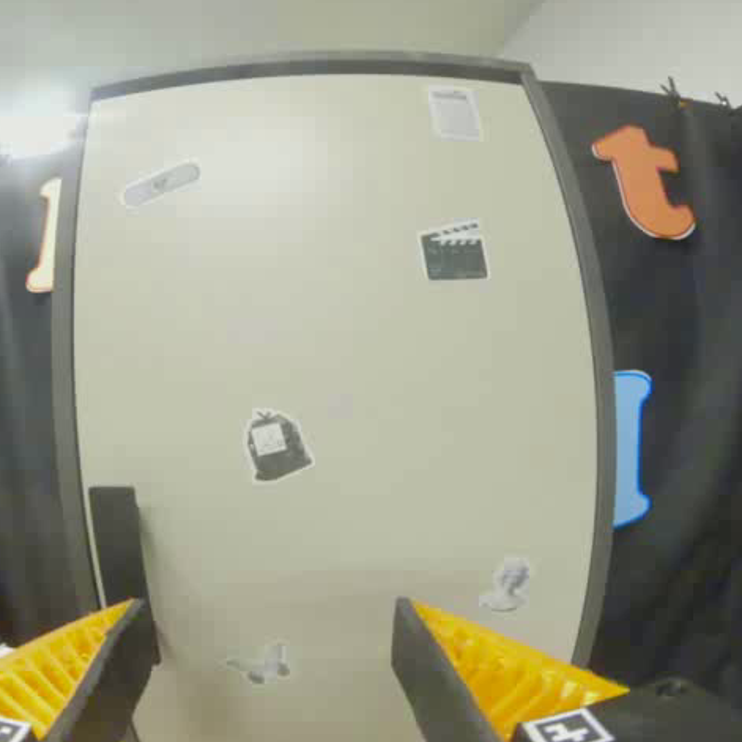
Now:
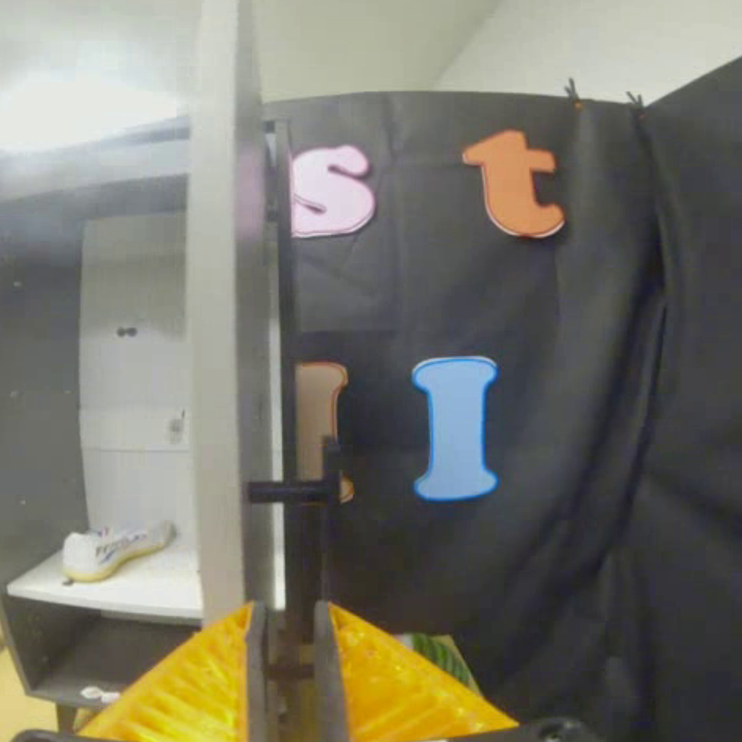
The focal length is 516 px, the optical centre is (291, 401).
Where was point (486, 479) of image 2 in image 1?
[640, 502]
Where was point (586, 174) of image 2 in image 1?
[704, 175]
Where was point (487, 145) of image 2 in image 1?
[612, 141]
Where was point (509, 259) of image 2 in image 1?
[650, 263]
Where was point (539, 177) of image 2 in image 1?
[666, 176]
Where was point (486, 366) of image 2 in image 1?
[641, 380]
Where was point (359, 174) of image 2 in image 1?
hidden
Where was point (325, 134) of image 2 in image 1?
hidden
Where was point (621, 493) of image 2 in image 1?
out of view
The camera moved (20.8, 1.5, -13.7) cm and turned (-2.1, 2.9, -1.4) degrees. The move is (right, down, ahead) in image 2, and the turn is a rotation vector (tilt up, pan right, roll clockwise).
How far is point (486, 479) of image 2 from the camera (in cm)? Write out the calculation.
Match in image 1: (640, 502)
Lens distortion: too large to triangulate
Depth by eye: about 97.8 cm
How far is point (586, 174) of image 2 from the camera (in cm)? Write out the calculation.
Match in image 1: (704, 175)
Lens distortion: too large to triangulate
Depth by eye: about 86.7 cm
